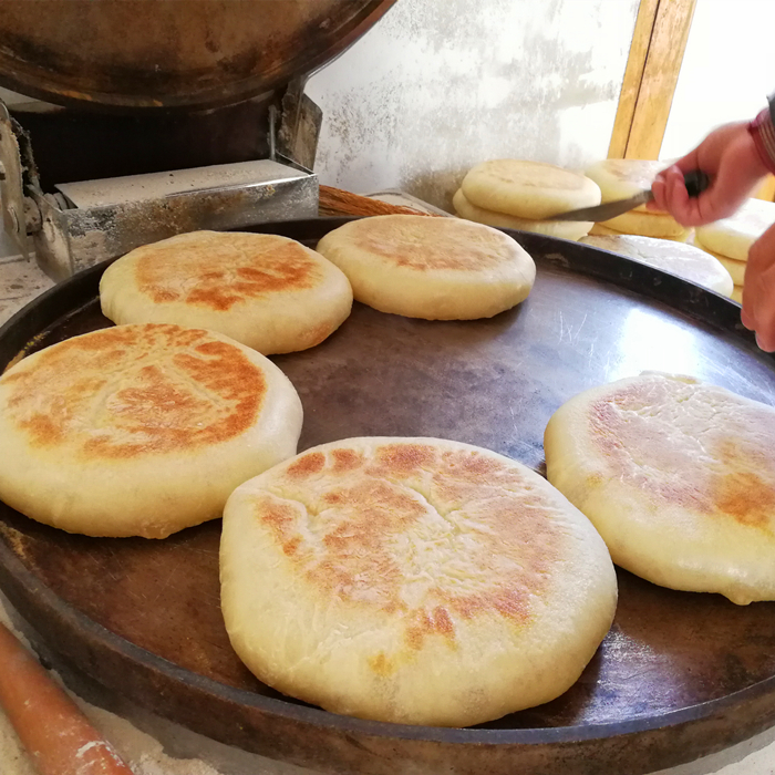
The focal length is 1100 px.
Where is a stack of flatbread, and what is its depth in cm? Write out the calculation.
Position in the image: (669, 259)
Opposite edges: (585, 237), (731, 279)
Size in pixels = √((731 - 585)² + (279 - 237)²) = 152 px
Physical size ≈ 19.6 cm
Distance from the camera = focal length · physical size / size in pixels = 1100 · 19.6 / 152 = 141.8 cm
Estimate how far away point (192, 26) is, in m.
1.040
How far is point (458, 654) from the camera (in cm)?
66.3
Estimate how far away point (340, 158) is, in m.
1.426
